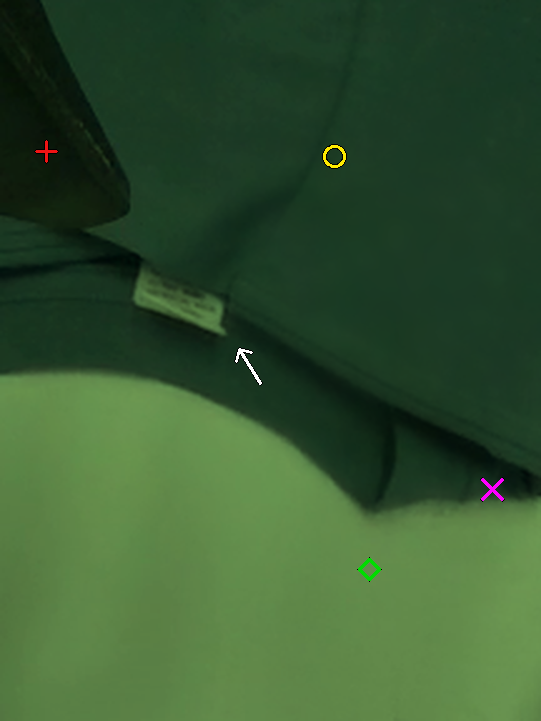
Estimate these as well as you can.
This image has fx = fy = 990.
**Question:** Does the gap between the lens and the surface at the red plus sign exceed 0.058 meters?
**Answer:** Yes

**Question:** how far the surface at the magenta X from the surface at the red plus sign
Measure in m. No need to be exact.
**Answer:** It's about 0.20 meters.

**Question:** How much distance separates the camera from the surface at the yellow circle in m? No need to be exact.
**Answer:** Around 0.28 meters.

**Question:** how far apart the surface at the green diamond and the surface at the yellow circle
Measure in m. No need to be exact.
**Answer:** Around 0.12 meters.

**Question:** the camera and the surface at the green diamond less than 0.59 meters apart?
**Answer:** Yes

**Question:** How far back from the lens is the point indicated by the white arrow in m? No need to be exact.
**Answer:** Around 0.29 meters.

